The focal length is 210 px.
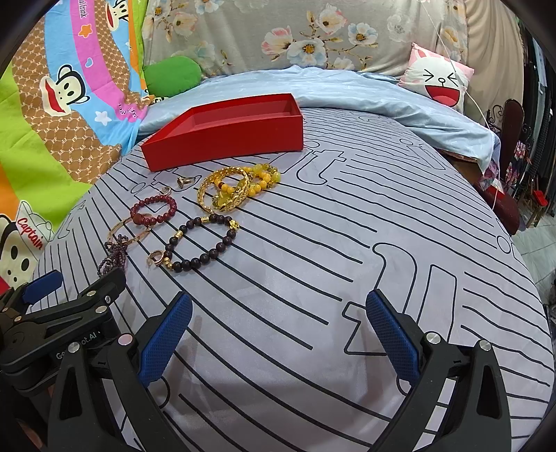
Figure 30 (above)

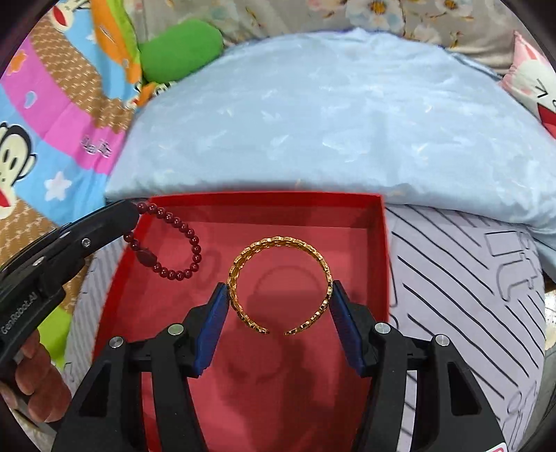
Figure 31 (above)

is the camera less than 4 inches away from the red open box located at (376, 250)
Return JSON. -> {"answer": false}
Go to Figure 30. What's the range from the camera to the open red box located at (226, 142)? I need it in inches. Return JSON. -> {"answer_in": 10.5}
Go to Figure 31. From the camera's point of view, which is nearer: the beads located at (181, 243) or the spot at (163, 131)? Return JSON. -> {"answer": "beads located at (181, 243)"}
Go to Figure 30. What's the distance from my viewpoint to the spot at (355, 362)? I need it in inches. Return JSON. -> {"answer_in": 4.0}
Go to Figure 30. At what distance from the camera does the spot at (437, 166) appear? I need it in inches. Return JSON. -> {"answer_in": 9.7}
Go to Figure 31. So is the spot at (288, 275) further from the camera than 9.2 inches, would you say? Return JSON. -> {"answer": false}
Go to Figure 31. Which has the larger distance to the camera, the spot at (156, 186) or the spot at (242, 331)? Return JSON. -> {"answer": "spot at (156, 186)"}
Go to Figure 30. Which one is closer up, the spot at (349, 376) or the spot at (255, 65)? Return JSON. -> {"answer": "spot at (349, 376)"}
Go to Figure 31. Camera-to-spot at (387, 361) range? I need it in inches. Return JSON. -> {"answer_in": 2.2}
